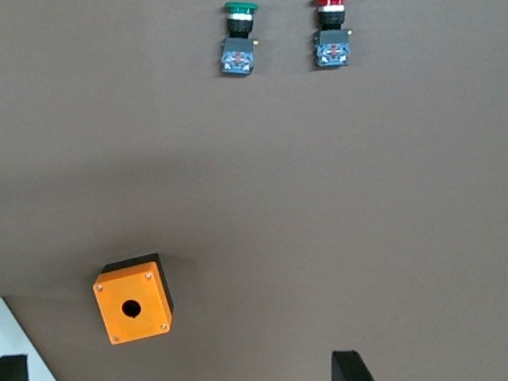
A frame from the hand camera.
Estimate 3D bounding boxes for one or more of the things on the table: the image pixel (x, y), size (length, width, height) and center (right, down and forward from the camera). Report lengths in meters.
orange box: [133, 298], [0.086, 0.082, 0.063], [-0.140, 0.125, 0.620] m

